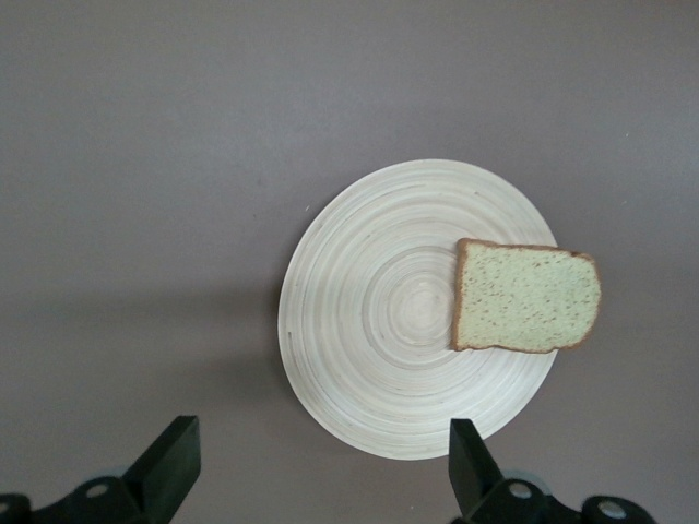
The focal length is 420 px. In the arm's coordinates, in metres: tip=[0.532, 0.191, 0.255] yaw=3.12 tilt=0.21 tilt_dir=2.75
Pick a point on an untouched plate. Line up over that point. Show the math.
Untouched plate: at (371, 317)
Where the gripper would land: (292, 297)
Error right in the image ~ 0.080 m
Error up in the image ~ -0.032 m
Image right, in the arm's axes = (cos(yaw), sin(yaw)) = (cos(3.12), sin(3.12)) = (-1.000, 0.022)
Image up, in the arm's axes = (-sin(yaw), cos(yaw)) = (-0.022, -1.000)
Move = error right * image right + error up * image up = 0.080 * (-1.000, 0.022) + (-0.032) * (-0.022, -1.000) = (-0.079, 0.034) m
New position = tip + move = (0.532, 0.191) + (-0.079, 0.034) = (0.453, 0.225) m
Length of the move = sqrt((-0.079)**2 + 0.034**2) = 0.086 m
Lined up before moving (within 0.02 m)? 0.086 >= 0.02, so no
